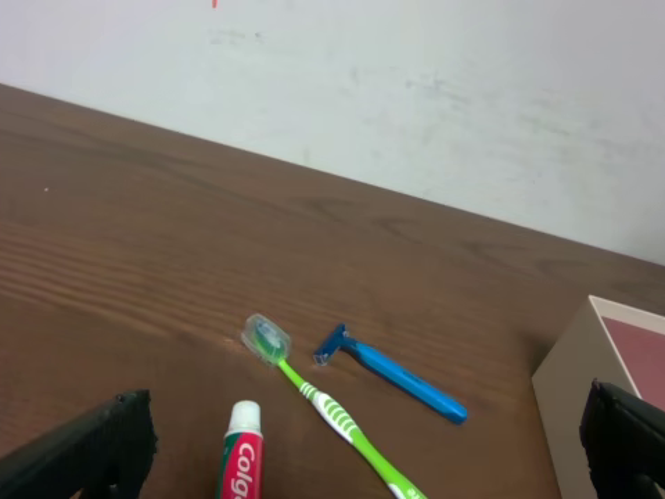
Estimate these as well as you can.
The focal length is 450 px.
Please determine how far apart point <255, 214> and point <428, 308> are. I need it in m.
0.207 m

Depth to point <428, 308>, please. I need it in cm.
41.6 cm

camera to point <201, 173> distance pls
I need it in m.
0.531 m

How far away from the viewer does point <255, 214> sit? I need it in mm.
485 mm

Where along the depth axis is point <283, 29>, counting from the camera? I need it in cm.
53.1 cm

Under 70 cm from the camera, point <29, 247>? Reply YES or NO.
YES

